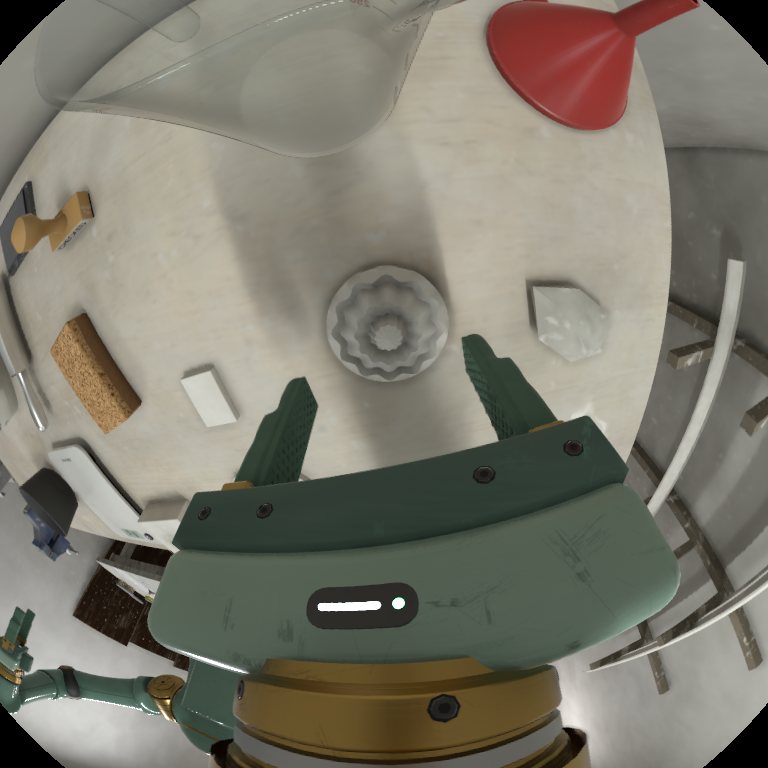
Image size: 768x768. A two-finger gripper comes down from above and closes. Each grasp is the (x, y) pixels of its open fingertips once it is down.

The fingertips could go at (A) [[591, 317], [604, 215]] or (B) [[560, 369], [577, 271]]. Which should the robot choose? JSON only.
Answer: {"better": "B", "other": "finger_hits_object"}

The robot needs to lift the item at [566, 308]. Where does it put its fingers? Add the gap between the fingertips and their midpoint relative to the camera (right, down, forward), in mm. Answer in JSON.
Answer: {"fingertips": [[557, 368], [573, 271]], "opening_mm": 78, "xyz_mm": [134, -45, 190]}

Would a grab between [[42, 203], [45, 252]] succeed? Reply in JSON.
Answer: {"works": true}

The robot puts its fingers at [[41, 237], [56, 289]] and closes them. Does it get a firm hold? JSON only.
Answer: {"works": false, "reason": "finger_hits_object"}

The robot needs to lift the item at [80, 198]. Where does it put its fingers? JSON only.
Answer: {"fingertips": [[37, 205], [48, 255]]}

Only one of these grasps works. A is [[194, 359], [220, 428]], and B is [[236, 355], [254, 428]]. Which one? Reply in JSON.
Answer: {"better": "A", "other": "misses"}

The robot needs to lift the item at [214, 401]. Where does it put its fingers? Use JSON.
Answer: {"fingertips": [[189, 402], [238, 389]]}

